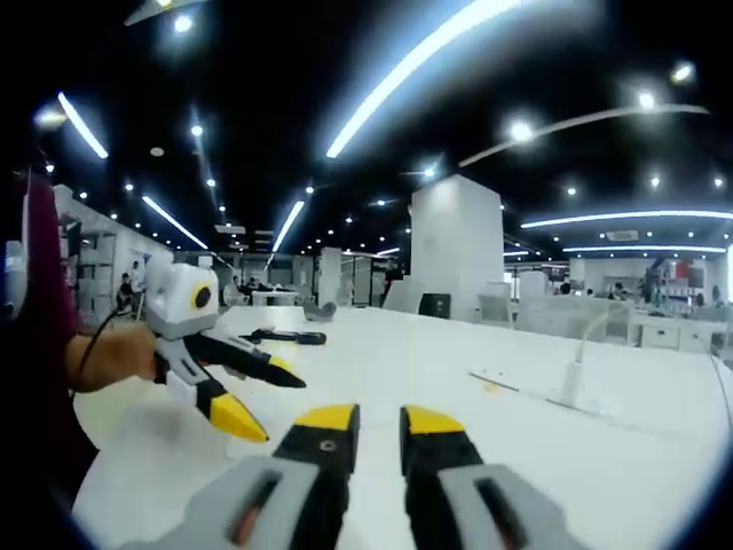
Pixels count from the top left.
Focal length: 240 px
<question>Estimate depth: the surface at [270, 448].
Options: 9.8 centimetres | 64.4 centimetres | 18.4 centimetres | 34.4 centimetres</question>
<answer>18.4 centimetres</answer>
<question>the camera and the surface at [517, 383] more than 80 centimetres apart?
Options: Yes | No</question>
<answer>No</answer>
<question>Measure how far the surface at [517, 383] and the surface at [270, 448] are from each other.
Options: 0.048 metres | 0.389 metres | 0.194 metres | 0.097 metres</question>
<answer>0.389 metres</answer>
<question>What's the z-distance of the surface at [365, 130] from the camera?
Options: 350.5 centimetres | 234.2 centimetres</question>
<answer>234.2 centimetres</answer>
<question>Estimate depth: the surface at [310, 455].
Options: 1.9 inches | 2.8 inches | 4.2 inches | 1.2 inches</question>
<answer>2.8 inches</answer>
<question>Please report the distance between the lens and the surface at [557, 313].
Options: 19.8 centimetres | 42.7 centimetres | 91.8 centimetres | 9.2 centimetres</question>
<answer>91.8 centimetres</answer>
